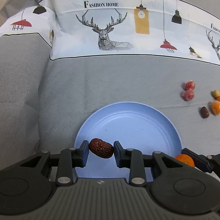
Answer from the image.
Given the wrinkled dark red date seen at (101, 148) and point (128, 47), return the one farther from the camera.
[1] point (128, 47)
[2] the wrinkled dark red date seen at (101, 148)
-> 1
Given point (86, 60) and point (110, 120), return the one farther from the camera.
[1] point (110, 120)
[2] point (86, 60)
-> 2
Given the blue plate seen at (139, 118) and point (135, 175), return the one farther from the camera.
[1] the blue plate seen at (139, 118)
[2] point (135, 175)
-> 1
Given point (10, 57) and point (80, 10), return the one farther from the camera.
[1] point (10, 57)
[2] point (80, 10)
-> 2
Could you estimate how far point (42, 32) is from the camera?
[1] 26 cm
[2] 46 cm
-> 1
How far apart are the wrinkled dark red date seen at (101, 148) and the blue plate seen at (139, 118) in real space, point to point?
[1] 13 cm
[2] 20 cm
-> 1
